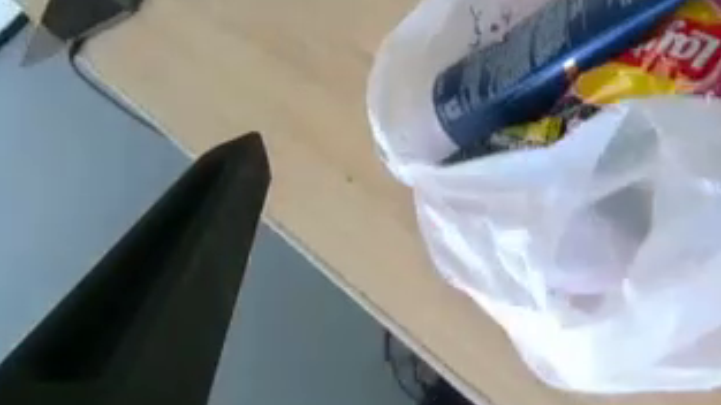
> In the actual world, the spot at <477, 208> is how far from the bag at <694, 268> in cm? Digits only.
10
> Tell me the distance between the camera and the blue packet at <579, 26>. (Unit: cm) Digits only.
35
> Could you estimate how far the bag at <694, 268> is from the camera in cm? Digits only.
24
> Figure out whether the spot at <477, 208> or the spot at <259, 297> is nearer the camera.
spot at <477, 208>
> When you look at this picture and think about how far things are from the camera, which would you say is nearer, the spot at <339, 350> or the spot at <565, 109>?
spot at <565, 109>
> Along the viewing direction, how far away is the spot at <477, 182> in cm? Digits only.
31
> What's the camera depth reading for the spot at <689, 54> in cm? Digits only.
30
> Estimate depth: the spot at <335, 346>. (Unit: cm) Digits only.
165
